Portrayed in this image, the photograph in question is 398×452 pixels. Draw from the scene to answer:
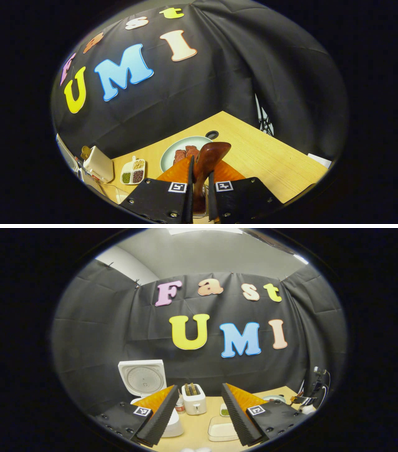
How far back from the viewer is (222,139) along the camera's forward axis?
32.1 centimetres

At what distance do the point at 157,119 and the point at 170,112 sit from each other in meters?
0.08

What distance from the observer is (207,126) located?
0.42 metres

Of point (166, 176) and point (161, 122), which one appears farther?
point (161, 122)

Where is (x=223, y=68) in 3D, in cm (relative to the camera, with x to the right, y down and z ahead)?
(14.8, -32.6, 55.8)

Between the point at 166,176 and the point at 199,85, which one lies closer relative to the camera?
the point at 166,176

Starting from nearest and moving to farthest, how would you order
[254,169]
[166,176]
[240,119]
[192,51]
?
1. [166,176]
2. [254,169]
3. [192,51]
4. [240,119]

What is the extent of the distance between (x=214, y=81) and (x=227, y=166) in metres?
0.55

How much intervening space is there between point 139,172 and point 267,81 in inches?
31.94

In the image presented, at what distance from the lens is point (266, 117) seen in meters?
0.64

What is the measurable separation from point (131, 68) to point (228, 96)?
60.4cm

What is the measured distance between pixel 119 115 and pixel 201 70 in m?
0.54

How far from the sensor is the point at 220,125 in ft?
1.30

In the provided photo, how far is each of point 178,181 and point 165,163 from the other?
241 mm

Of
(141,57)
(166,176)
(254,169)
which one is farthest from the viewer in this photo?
(141,57)

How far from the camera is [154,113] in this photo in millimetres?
495

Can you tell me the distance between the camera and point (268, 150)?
0.705 ft

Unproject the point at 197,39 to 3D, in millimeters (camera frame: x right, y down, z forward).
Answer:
(-13, -553, 480)

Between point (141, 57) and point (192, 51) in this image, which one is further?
point (192, 51)

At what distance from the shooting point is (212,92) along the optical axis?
0.58 meters

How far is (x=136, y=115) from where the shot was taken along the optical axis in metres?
0.46

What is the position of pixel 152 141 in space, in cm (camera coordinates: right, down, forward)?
(-27.6, 18.4, 52.1)

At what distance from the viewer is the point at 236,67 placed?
0.56 meters
